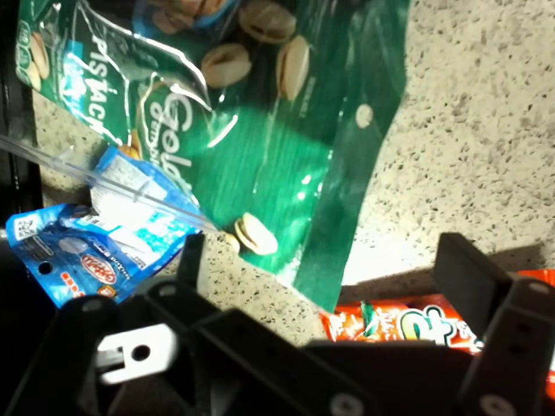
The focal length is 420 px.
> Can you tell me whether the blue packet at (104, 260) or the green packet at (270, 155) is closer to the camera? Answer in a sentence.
From the camera's viewpoint, the closer of the blue packet at (104, 260) and the green packet at (270, 155) is the green packet.
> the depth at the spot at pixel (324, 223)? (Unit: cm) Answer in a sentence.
Seen from the camera, the spot at pixel (324, 223) lies at a depth of 15.1 centimetres.
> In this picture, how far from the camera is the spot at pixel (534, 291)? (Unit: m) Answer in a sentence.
From the lens, the spot at pixel (534, 291) is about 0.122 metres away.
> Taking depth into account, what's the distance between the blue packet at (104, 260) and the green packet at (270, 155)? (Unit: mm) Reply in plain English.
Straight-line distance, the blue packet at (104, 260) to the green packet at (270, 155): 163 millimetres.
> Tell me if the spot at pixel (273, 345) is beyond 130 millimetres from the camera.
Nope
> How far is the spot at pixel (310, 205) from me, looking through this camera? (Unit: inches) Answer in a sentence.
The camera is separated from the spot at pixel (310, 205) by 6.0 inches.
